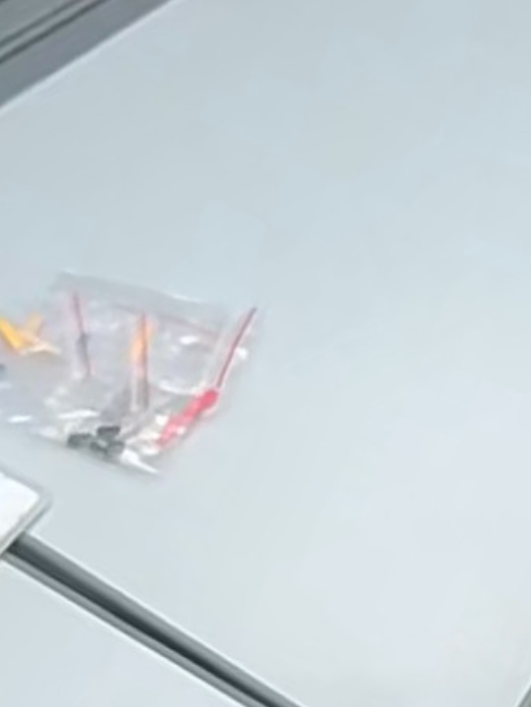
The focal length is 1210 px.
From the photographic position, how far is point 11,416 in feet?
1.891

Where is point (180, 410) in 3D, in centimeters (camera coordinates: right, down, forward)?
(-4.1, 2.8, 58.8)

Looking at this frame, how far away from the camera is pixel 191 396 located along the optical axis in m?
0.593

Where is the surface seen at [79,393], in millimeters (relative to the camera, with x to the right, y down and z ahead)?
(-91, 20, 590)

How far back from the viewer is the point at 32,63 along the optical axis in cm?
80.7

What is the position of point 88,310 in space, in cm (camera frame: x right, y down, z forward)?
(-9.1, -2.1, 62.8)

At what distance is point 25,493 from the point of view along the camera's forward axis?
54.0cm

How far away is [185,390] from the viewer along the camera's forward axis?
1.946ft

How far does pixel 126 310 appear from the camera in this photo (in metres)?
0.627

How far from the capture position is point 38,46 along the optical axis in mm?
820

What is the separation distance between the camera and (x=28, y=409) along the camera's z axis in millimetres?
580

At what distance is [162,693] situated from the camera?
1.636 ft
